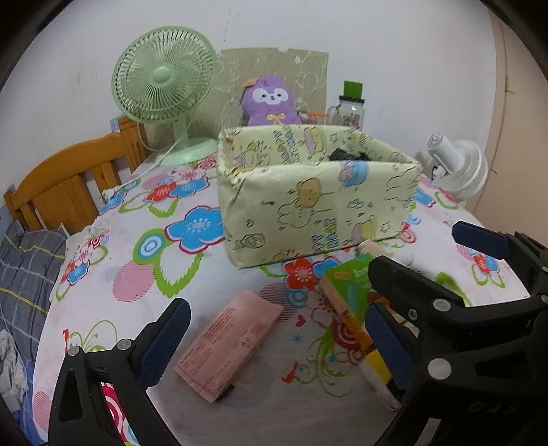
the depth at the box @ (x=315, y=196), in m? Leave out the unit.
0.152
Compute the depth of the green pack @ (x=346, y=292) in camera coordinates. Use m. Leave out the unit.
0.150
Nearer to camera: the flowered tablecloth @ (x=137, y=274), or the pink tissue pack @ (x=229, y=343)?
pink tissue pack
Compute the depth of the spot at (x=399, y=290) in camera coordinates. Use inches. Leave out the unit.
3.0
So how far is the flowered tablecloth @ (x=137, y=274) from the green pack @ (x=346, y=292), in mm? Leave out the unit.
206
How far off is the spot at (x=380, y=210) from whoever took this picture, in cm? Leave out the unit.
18.8
